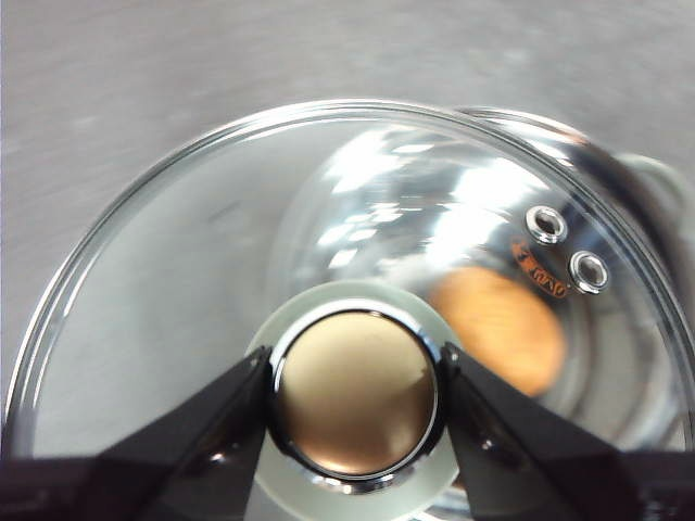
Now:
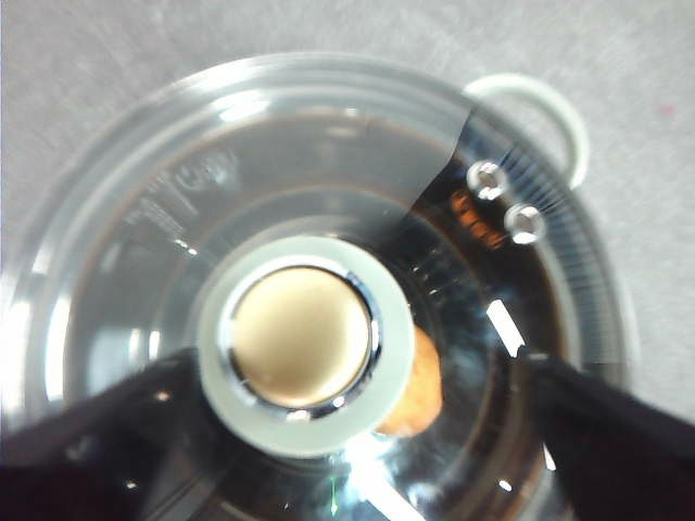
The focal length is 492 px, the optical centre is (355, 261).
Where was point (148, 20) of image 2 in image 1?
[346, 62]
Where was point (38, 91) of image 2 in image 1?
[251, 91]
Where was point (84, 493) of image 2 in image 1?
on the gripper
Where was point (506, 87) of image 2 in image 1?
[643, 166]
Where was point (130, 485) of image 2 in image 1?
on the gripper
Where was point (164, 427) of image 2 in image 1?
on the gripper
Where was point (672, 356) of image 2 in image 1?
out of view
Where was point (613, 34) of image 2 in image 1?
out of view
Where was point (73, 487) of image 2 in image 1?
on the gripper
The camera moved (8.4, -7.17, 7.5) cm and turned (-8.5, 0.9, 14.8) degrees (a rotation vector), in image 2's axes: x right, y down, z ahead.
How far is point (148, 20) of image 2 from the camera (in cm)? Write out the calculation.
Same point in image 1: (346, 62)
Lens distortion: small
With the camera's turn undone = (346, 62) rotated by (8.5, -0.9, -14.8) degrees = (273, -18)
Shift in x = 273 - 148 = 125 px
Pixels from centre = 273 - 355 = -82 px
Depth = (focal length · move right - pixels from centre · move ahead) / shift = (492 · 8.4 - (-82) · 7.5) / 125 = (4132.8 - (-615)) / 125 = 4747.8 / 125 = 38.0 cm
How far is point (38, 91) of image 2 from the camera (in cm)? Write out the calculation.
Same point in image 1: (251, 91)
Lens distortion: small
With the camera's turn undone = (251, 91) rotated by (8.5, -0.9, -14.8) degrees = (184, 41)
Shift in x = 184 - 38 = 146 px
Pixels from centre = 184 - 355 = -171 px
Depth = (focal length · move right - pixels from centre · move ahead) / shift = (492 · 8.4 - (-171) · 7.5) / 146 = (4132.8 - (-1282.5)) / 146 = 5415.3 / 146 = 37.1 cm
